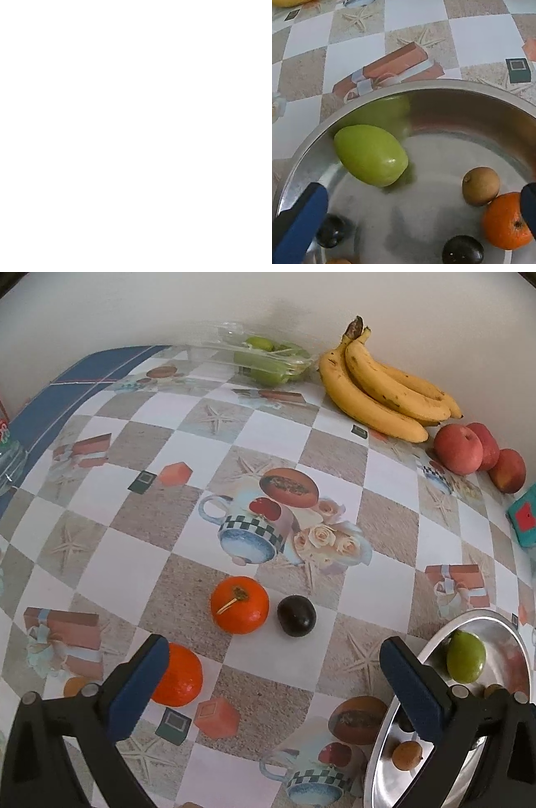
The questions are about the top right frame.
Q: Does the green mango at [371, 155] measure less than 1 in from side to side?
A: no
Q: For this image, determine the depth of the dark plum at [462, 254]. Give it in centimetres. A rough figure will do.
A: 13 cm
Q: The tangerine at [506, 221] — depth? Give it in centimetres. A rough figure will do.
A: 13 cm
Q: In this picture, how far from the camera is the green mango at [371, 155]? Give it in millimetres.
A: 152 mm
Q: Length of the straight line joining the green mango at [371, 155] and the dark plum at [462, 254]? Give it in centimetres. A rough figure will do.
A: 9 cm
